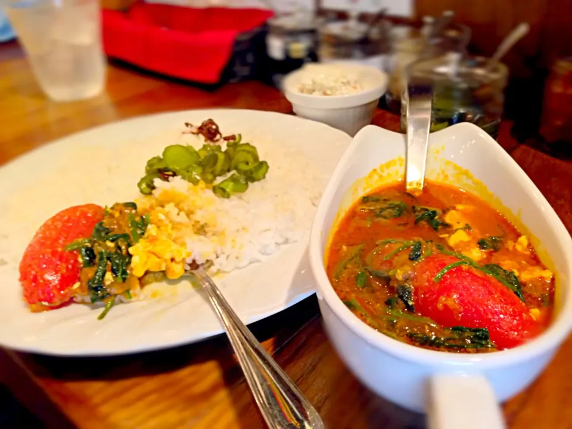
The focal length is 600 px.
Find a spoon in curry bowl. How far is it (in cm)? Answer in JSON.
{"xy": [417, 133], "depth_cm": 35.6}
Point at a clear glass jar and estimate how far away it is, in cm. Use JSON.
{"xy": [462, 90], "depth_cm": 47.6}
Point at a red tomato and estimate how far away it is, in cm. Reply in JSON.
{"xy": [472, 301], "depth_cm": 26.8}
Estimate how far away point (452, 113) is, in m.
0.43
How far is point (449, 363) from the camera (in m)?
0.23
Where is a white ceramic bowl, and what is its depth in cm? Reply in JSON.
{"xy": [338, 105], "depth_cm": 46.5}
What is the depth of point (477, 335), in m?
0.26
